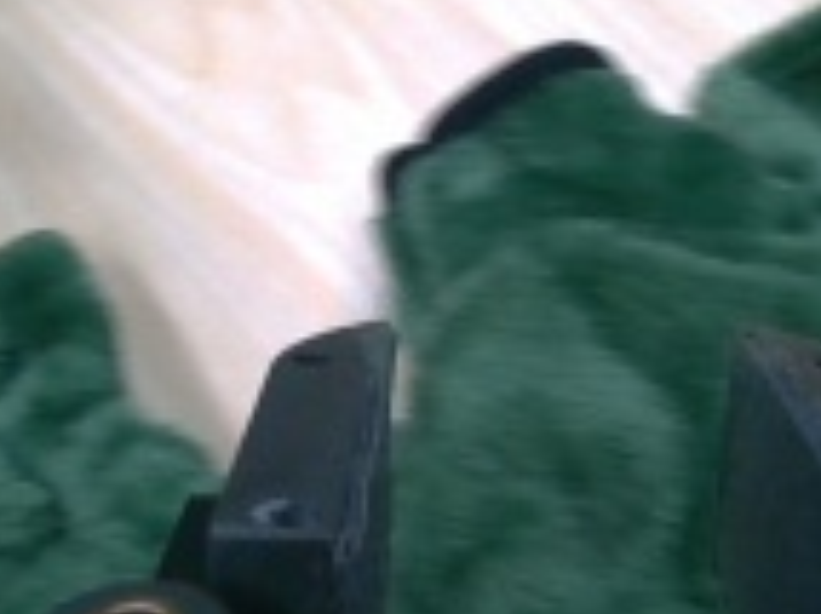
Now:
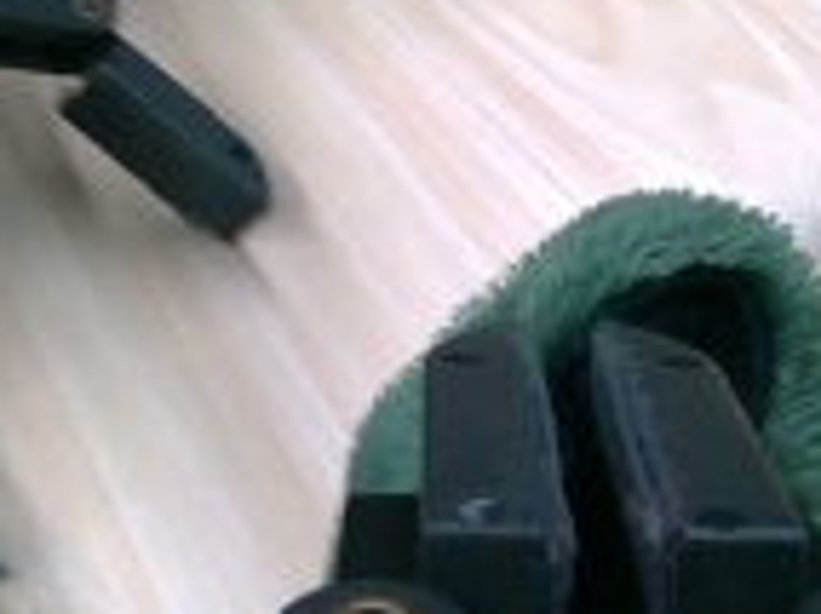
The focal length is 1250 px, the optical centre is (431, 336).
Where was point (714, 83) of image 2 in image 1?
[302, 90]
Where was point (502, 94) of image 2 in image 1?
[109, 117]
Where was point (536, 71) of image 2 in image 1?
[142, 92]
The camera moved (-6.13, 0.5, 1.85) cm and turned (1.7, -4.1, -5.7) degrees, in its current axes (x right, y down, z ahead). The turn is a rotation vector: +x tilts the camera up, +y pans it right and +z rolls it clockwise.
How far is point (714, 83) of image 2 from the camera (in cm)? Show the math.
Match in image 1: (302, 90)
Lens distortion: small
Corrected for the turn = (302, 90) rotated by (-1.7, 4.1, 5.7) degrees = (415, 122)
Parallax in x = 415 − 714 = -299 px
Pixels from centre = 415 − 431 = -16 px
Depth = (focal length × move right − pixels from centre × move ahead) / parallax = (1250 × (-6.13) − (-16) × 1.85) / (-299) = (-7662.5 − (-29.6)) / (-299) = -7632.9 / (-299) = 25.5 cm
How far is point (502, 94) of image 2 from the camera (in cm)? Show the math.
Match in image 1: (109, 117)
Lens distortion: small
Corrected for the turn = (109, 117) rotated by (-1.7, 4.1, 5.7) degrees = (225, 132)
Parallax in x = 225 − 502 = -277 px
Pixels from centre = 225 − 431 = -206 px
Depth = (focal length × move right − pixels from centre × move ahead) / parallax = (1250 × (-6.13) − (-206) × 1.85) / (-277) = (-7662.5 − (-381.1)) / (-277) = -7281.4 / (-277) = 26.3 cm
